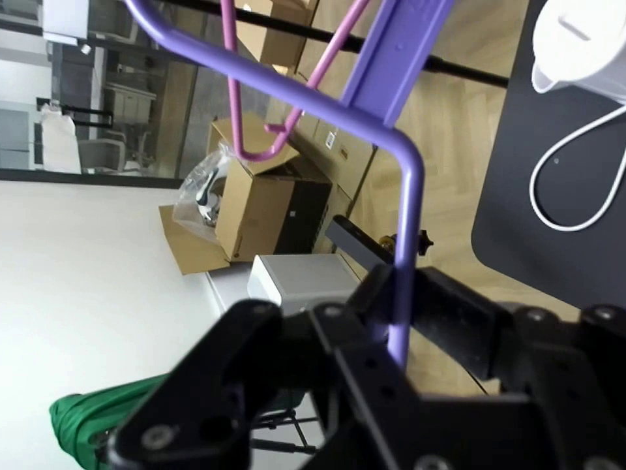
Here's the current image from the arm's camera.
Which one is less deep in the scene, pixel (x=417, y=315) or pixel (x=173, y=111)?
Pixel (x=417, y=315).

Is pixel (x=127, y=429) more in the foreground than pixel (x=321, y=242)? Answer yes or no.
Yes.

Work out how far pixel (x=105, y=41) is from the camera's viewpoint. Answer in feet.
Roughly 11.2 feet.

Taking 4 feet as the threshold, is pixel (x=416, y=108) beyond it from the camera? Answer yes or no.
Yes.

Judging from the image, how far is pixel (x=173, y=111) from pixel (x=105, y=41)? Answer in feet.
Roughly 3.0 feet.

